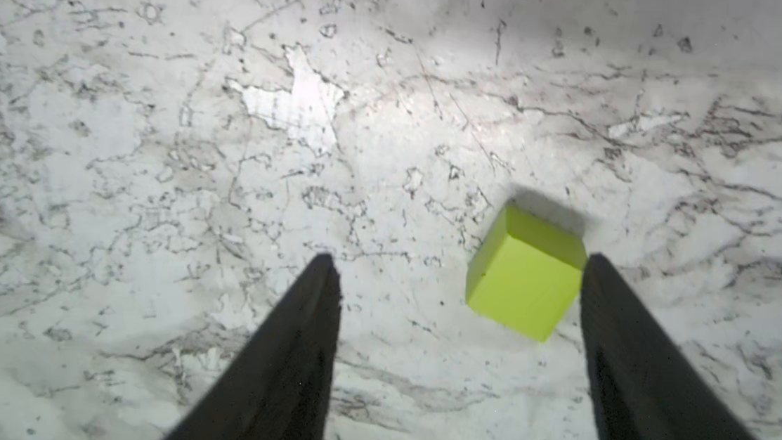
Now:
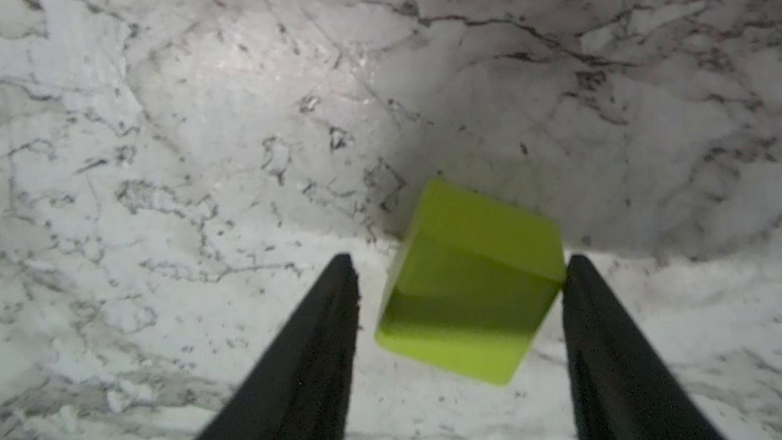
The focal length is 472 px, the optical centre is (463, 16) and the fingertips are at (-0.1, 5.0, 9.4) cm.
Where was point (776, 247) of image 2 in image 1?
[716, 270]
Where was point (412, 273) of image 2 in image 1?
[489, 264]
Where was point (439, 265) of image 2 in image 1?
[507, 261]
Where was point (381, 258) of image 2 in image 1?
[465, 254]
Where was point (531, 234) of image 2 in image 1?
[566, 246]
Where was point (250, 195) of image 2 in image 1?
[390, 204]
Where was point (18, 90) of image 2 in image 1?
[261, 122]
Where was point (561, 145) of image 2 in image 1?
[590, 191]
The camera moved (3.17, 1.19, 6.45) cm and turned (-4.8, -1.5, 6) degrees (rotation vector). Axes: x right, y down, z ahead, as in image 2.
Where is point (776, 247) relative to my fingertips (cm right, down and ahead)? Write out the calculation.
In image 1: (716, 270)
Lens distortion: small, but non-square pixels can throw off triangulation
Depth: about 10.2 cm
Right of the camera: about 6.8 cm
Down from the camera: about 4.7 cm
From the fingertips = (right, down, depth) - fingertips = (6.8, 4.7, 10.2) - (-0.1, 5.0, 9.4) = (6.9, -0.3, 0.8) cm
If I closed now, would that point be between the fingertips? no
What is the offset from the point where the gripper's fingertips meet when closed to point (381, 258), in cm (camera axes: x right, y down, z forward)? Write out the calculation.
In image 1: (465, 254)
Lens distortion: small
With the camera's turn undone = (465, 254) rotated by (4.8, 1.5, -6) degrees = (499, 205)
Shift in x = 499 - 381 = 118 px
Pixels from centre = 499 - 463 = 36 px
Depth = (focal length * move right - pixels from centre * move ahead) / shift = (472 * 3.17 - 36 * 6.45) / 118 = (1496.24 - 232.2) / 118 = 1264.04 / 118 = 10.7 cm
Right of the camera: about -1.9 cm
Down from the camera: about 5.2 cm
From the fingertips = (right, down, depth) - fingertips = (-1.9, 5.2, 10.7) - (-0.1, 5.0, 9.4) = (-1.8, 0.2, 1.3) cm
If I closed now, would that point be between the fingertips? maybe
